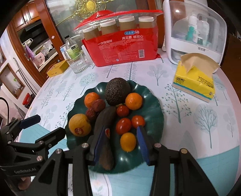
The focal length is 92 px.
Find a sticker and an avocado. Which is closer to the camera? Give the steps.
Sticker: pixel (79, 131), depth ≈ 17.8 cm
Avocado: pixel (117, 92), depth ≈ 20.9 cm
Depths: 17.8 < 20.9
Closer: sticker
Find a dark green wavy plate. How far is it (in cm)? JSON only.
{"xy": [156, 116], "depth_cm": 18.5}
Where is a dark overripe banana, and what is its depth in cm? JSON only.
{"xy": [106, 117], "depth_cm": 19.0}
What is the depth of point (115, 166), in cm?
14.6
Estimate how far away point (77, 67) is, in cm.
39.2
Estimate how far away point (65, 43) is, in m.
0.482
